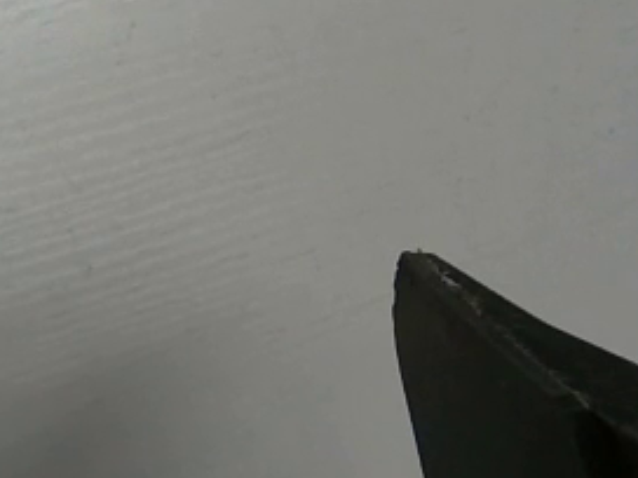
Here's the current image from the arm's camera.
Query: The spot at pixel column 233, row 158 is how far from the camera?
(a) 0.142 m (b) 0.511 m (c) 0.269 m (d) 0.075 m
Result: (c)
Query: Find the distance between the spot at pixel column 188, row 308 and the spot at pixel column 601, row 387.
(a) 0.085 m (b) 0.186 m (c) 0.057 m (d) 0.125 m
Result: (b)
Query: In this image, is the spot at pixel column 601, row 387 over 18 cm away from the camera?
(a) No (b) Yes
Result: (a)
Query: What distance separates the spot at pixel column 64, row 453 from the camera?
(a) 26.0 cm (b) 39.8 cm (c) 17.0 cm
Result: (a)
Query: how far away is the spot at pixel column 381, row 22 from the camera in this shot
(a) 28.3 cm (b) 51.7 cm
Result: (a)
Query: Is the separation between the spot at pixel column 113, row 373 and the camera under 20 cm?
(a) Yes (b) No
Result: (b)
